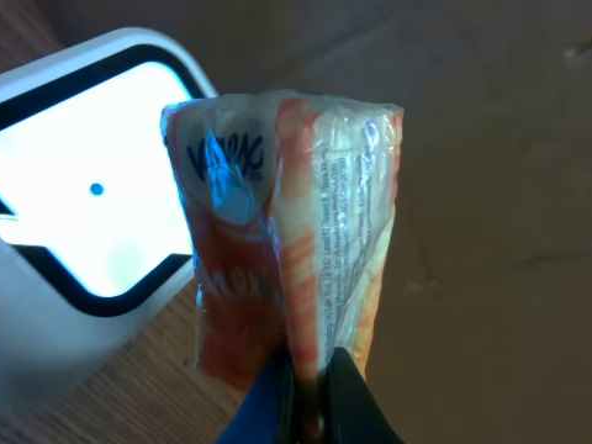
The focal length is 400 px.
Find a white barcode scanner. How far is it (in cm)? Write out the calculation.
Location: (59, 238)
Edges: (72, 47), (72, 384)
Size in pixels = 384 - 47 = 337 px
Physical size ≈ 10.7 cm
Distance from the camera = focal length × physical size / size in pixels = 400 × 10.7 / 337 = 12.7 cm
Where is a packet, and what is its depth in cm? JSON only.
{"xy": [284, 154], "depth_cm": 6.9}
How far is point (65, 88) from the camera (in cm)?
12.5
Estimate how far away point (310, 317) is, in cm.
7.5
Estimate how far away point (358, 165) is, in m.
0.08
